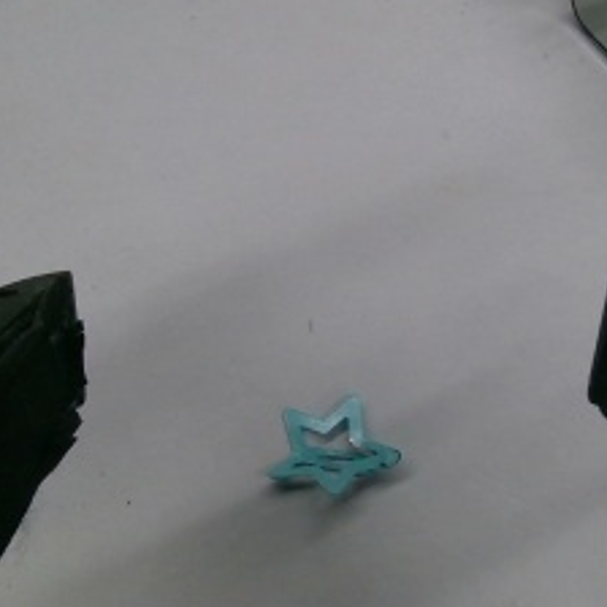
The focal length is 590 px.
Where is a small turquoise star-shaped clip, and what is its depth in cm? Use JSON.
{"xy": [334, 448], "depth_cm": 14.4}
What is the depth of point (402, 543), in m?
0.135
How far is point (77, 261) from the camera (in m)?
0.171
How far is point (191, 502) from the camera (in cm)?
14.2
